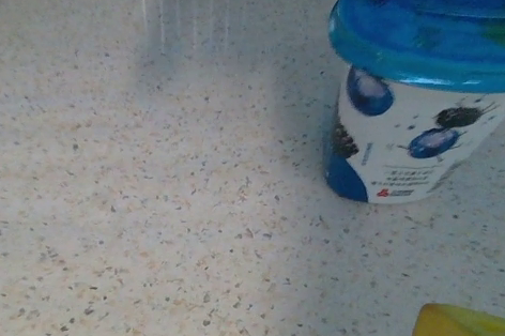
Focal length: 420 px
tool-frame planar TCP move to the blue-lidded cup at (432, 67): 8.0 centimeters right and 4.0 centimeters up
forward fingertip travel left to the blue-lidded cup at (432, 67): 8.1 centimeters
